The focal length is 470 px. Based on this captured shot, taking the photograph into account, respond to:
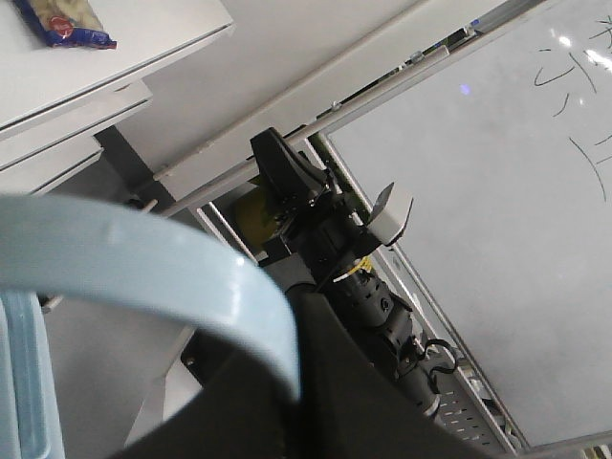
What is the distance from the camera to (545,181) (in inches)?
41.84

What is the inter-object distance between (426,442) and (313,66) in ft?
4.610

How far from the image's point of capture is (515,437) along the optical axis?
4.744 ft

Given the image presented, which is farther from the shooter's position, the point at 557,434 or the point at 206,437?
the point at 557,434

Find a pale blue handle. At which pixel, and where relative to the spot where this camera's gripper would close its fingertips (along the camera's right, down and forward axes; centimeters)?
[143,273], offset (-2.1, -2.2, -5.4)

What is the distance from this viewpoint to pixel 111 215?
6.9 centimetres

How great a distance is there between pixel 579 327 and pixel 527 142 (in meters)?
0.537

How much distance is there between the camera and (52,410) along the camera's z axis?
26.6cm

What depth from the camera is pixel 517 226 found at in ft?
3.690

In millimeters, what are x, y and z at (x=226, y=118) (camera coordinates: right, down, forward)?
(-224, -304, 1530)

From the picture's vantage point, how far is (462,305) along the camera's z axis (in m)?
1.265

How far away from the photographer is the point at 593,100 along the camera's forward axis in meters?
0.972

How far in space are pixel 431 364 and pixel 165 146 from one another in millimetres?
1373

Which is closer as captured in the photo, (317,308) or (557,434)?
(317,308)

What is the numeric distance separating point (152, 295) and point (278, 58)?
1406 mm

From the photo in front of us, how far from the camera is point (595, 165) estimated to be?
1026 mm

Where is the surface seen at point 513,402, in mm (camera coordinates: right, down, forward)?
(631, 552, 1385)

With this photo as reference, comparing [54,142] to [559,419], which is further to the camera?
[559,419]
